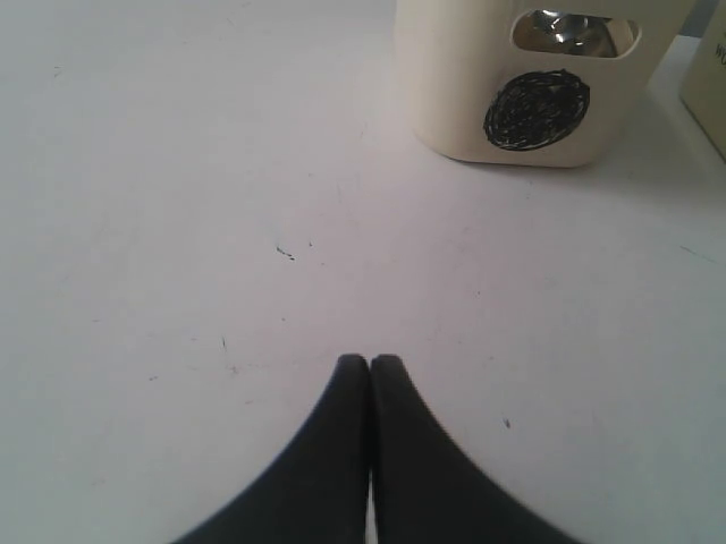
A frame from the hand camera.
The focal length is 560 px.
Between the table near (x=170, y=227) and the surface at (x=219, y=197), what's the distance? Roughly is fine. Approximately 39 mm
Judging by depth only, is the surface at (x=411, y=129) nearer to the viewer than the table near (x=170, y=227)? No
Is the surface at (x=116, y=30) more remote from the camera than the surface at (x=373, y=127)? Yes
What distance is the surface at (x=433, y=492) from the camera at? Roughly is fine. Approximately 69 mm
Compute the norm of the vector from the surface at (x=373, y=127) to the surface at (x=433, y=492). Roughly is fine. Approximately 386 mm
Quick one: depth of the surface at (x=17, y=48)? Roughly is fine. Approximately 460 mm
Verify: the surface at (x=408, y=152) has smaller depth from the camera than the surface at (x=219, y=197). No
